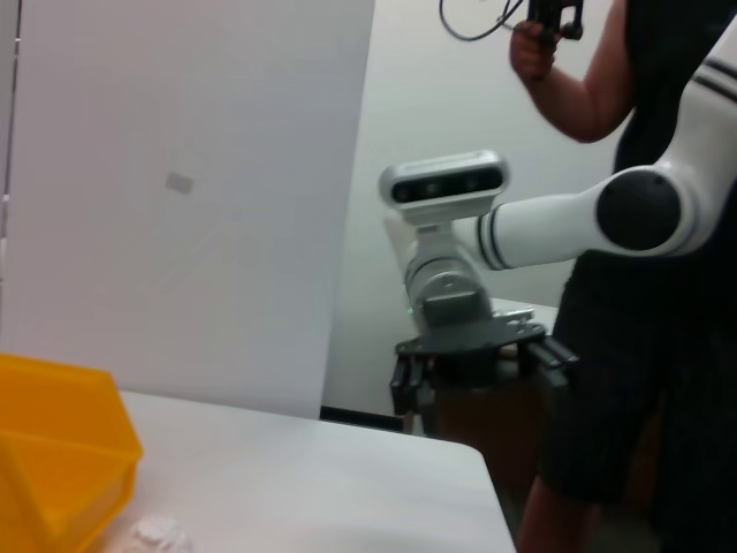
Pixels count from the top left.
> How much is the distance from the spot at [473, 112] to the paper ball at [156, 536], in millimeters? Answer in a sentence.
The Euclidean distance from the spot at [473, 112] to the paper ball at [156, 536] measures 2177 mm.
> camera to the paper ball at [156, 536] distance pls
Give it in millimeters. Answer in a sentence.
From the viewpoint of this photo, the paper ball at [156, 536] is 493 mm away.
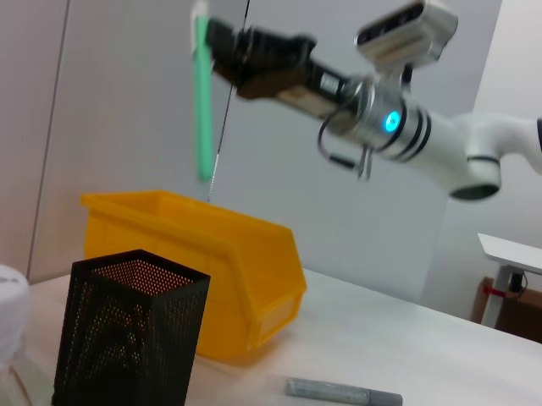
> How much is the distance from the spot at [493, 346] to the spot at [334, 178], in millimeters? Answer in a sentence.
The Euclidean distance from the spot at [493, 346] to the spot at [334, 178] measures 335 mm.
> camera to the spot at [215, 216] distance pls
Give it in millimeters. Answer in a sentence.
From the viewpoint of this photo, the spot at [215, 216] is 597 mm away.
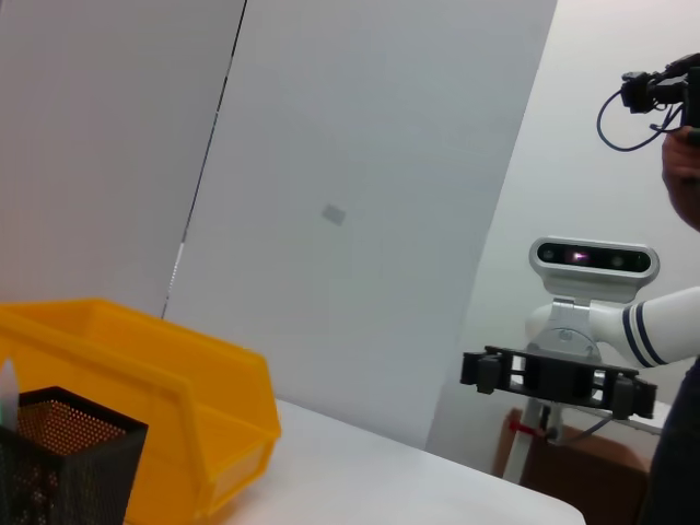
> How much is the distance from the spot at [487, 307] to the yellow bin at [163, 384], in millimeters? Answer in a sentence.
The Euclidean distance from the spot at [487, 307] to the yellow bin at [163, 384] measures 2189 mm.
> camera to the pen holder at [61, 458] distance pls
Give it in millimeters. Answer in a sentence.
From the viewpoint of this photo, the pen holder at [61, 458] is 325 mm away.
